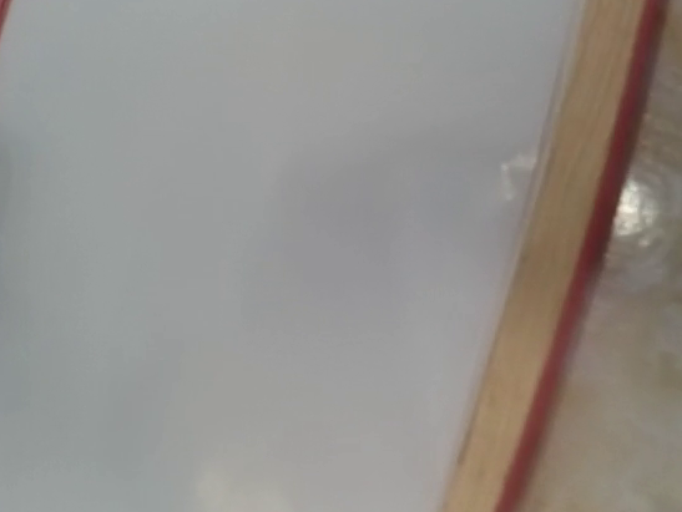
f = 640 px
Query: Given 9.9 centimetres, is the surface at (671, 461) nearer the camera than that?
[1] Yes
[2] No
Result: 2
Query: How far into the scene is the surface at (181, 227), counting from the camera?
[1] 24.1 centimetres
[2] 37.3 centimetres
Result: 1
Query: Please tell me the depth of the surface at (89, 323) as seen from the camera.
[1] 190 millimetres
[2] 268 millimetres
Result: 2
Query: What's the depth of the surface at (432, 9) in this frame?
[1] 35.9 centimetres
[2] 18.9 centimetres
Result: 2
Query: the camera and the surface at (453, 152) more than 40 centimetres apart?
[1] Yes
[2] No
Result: 2
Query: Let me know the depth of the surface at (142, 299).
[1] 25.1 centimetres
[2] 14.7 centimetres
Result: 1
